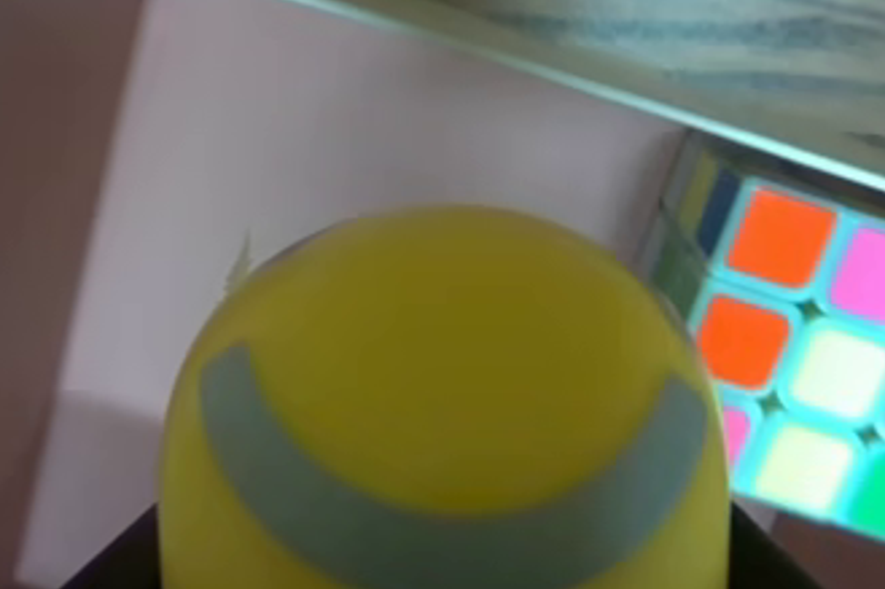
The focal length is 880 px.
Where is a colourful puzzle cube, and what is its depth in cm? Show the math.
Location: (864, 321)
Edges: (762, 498), (873, 215)
Apparent size = √((873 - 762)² + (498 - 215)²) = 304 px
True size ≈ 5.5 cm
Distance = focal length × true size / apparent size = 880 × 5.5 / 304 = 15.9 cm
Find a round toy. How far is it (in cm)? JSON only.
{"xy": [447, 504], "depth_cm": 6.2}
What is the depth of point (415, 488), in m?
0.063
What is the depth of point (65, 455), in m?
0.235
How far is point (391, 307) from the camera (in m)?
0.071
